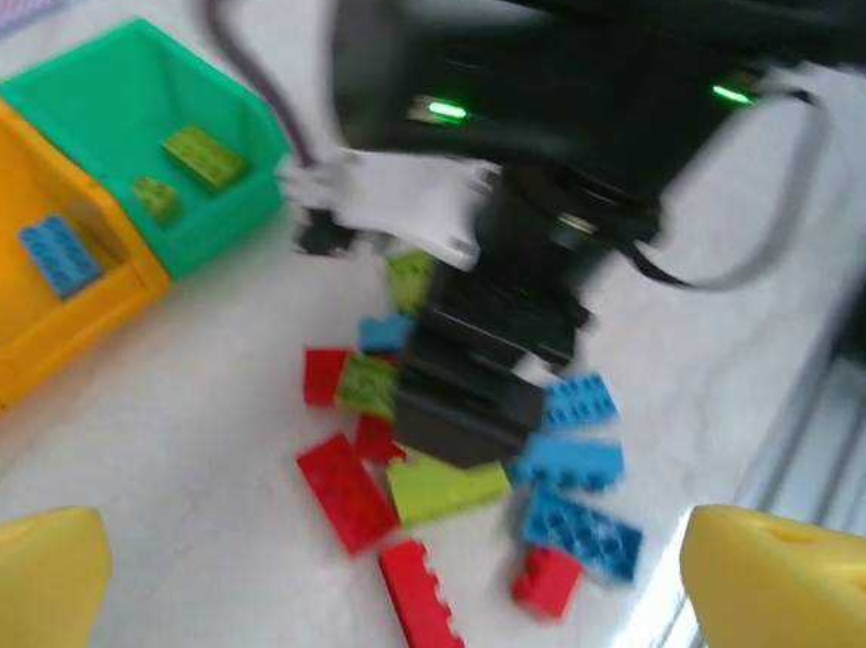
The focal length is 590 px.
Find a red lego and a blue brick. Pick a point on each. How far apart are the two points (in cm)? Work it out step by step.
Red lego: pixel (436, 647), depth ≈ 28.5 cm
Blue brick: pixel (62, 257), depth ≈ 39.7 cm
Difference across the image ≈ 31.7 cm
Depth difference = 39.7 - 28.5 = 11.2 cm
Distance = √(difference across the image² + depth difference²) = √(31.7² + 11.2²) = 33.6 cm
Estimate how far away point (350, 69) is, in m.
0.15
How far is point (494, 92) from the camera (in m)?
0.14
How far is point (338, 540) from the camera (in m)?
0.34
